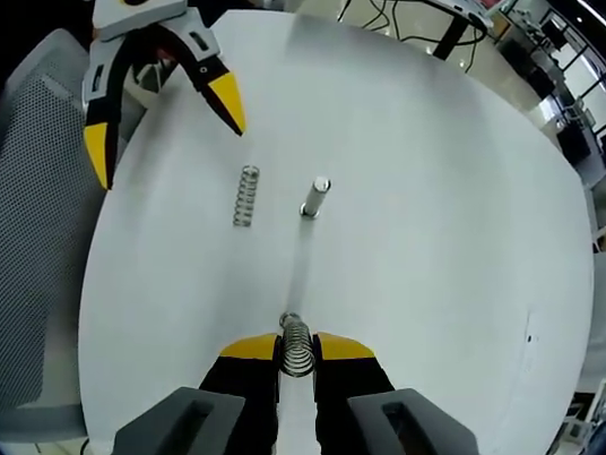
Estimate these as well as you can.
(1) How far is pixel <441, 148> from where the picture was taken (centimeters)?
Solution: 25.3 centimeters
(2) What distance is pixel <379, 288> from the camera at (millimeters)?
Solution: 198 millimeters
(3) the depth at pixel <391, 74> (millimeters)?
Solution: 281 millimeters
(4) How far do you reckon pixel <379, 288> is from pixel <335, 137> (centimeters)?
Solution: 15.2 centimeters
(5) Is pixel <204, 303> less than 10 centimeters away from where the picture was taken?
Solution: no
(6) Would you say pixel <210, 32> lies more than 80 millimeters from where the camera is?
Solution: yes
